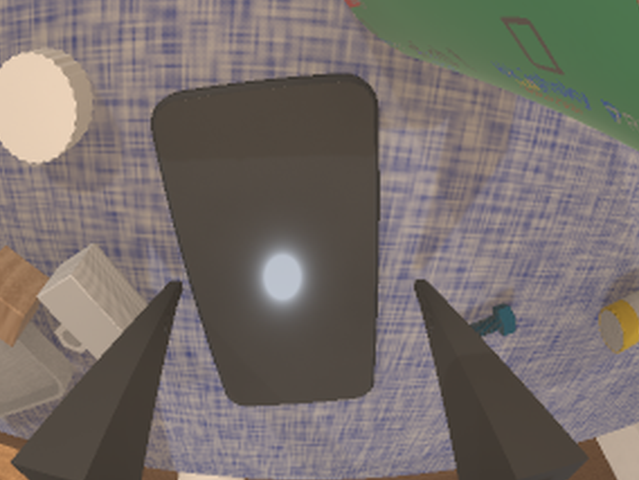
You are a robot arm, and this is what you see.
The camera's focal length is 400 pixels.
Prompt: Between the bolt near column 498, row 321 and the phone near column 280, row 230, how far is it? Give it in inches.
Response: About 4.0 inches.

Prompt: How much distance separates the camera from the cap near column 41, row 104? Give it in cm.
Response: Around 9.7 centimeters.

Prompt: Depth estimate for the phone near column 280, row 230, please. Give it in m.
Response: 0.130 meters from the camera.

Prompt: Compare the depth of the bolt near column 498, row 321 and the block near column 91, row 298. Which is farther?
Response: the bolt

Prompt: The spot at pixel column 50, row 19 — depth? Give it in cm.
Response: The spot at pixel column 50, row 19 sits about 9.4 centimeters away.

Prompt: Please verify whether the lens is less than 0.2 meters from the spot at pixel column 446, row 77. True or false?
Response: true

